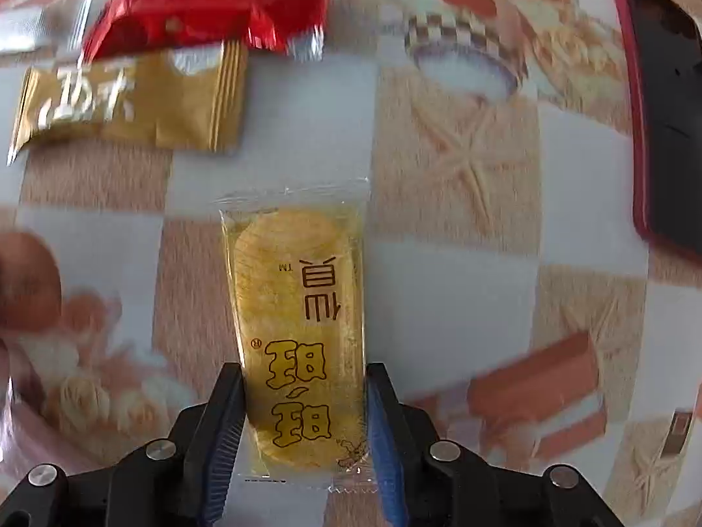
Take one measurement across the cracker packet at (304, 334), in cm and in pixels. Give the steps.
True size ≈ 3.5 cm
Endpoints: (237, 335), (363, 334)
Size in the image = √((363 - 237)² + (335 - 334)²) = 126 px
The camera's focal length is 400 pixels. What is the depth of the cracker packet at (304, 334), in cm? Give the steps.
Distance = focal length × true size / size in the image = 400 × 3.5 / 126 = 11.1 cm
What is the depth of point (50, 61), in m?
0.134
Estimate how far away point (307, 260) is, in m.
0.107
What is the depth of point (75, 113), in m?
0.129
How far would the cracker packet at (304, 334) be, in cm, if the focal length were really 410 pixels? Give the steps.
Distance = focal length × true size / size in the image = 410 × 3.5 / 126 = 11.4 cm
